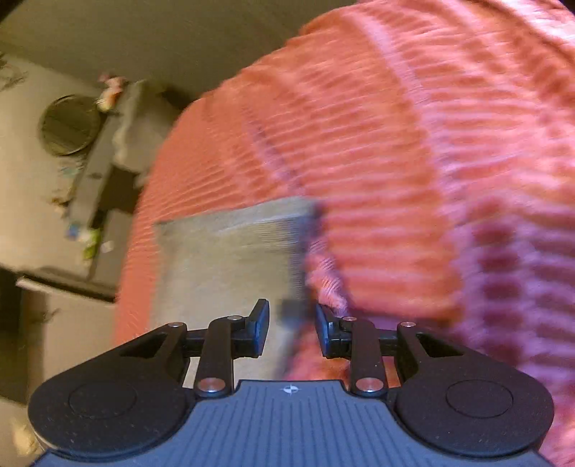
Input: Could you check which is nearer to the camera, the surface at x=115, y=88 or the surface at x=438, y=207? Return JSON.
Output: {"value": "surface at x=438, y=207"}
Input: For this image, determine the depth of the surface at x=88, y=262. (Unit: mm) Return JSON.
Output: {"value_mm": 1306}
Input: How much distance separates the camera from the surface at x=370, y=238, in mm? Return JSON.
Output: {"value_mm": 148}
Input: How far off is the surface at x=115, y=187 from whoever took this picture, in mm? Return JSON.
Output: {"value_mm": 1225}
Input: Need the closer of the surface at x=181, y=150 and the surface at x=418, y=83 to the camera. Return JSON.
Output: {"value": "surface at x=418, y=83"}
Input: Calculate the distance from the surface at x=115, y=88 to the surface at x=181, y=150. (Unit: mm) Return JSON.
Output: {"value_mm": 1424}
